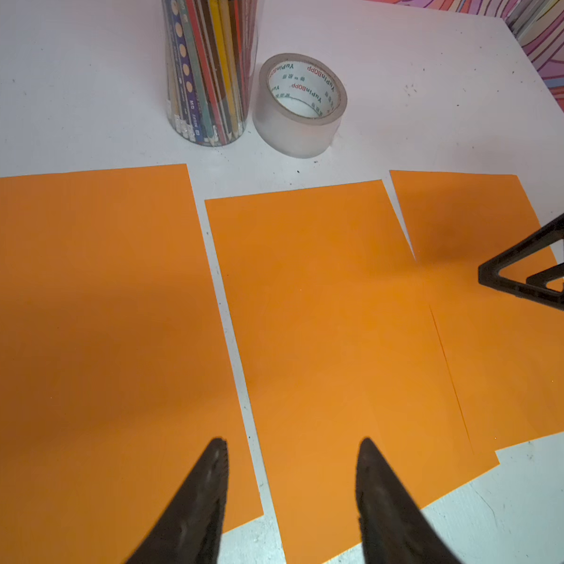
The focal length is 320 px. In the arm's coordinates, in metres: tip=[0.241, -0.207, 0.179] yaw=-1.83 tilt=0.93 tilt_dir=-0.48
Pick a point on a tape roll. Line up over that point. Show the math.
Tape roll: pixel (309, 81)
Where the gripper would land: (227, 443)
Gap right in the image ≈ 0.062 m
Gap up in the image ≈ 0.351 m
Image right, in the arm's axes = (cos(yaw), sin(yaw)) = (cos(-1.83), sin(-1.83)) = (-0.256, -0.967)
Image up, in the arm's axes = (-sin(yaw), cos(yaw)) = (0.967, -0.256)
Move = gap right * image right + gap up * image up = 0.062 * (-0.256, -0.967) + 0.351 * (0.967, -0.256) = (0.324, -0.150) m
New position = tip + move = (0.241, -0.207) + (0.324, -0.150) = (0.565, -0.357) m
Length of the move = sqrt(0.324^2 + (-0.150)^2) = 0.357 m
Lined up already (within 0.02 m)? 0.357 >= 0.02, so no
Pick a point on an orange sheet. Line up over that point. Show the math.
Orange sheet: pixel (344, 367)
Where the gripper would land: (227, 443)
Gap right in the image ≈ 0.099 m
Gap up in the image ≈ 0.056 m
Image right, in the arm's axes = (cos(yaw), sin(yaw)) = (cos(-1.83), sin(-1.83)) = (-0.256, -0.967)
Image up, in the arm's axes = (-sin(yaw), cos(yaw)) = (0.967, -0.256)
Move = gap right * image right + gap up * image up = 0.099 * (-0.256, -0.967) + 0.056 * (0.967, -0.256) = (0.029, -0.110) m
New position = tip + move = (0.241, -0.207) + (0.029, -0.110) = (0.270, -0.317) m
Length of the move = sqrt(0.029^2 + (-0.110)^2) = 0.114 m
Lined up already (within 0.02 m)? 0.114 >= 0.02, so no
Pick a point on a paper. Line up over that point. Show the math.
Paper: pixel (532, 382)
Where the gripper would land: (227, 443)
Gap right in the image ≈ 0.308 m
Gap up in the image ≈ 0.049 m
Image right, in the arm's axes = (cos(yaw), sin(yaw)) = (cos(-1.83), sin(-1.83)) = (-0.256, -0.967)
Image up, in the arm's axes = (-sin(yaw), cos(yaw)) = (0.967, -0.256)
Move = gap right * image right + gap up * image up = 0.308 * (-0.256, -0.967) + 0.049 * (0.967, -0.256) = (-0.031, -0.310) m
New position = tip + move = (0.241, -0.207) + (-0.031, -0.310) = (0.210, -0.517) m
Length of the move = sqrt((-0.031)^2 + (-0.310)^2) = 0.312 m
Lined up already (within 0.02 m)? 0.312 >= 0.02, so no
